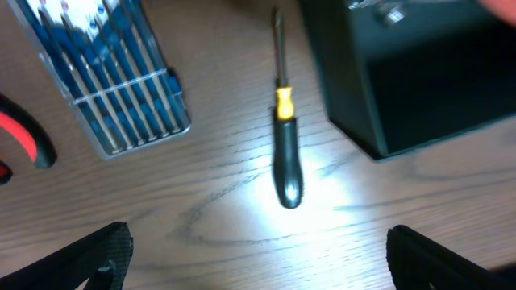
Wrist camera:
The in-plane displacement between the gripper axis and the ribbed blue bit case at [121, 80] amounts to 9.5 cm to the left and 3.3 cm up.
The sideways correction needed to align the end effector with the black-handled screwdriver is 1.9 cm to the right.
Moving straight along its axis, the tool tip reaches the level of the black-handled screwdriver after 10.9 cm.
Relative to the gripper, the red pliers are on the left.
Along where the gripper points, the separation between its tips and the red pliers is 9.8 cm.
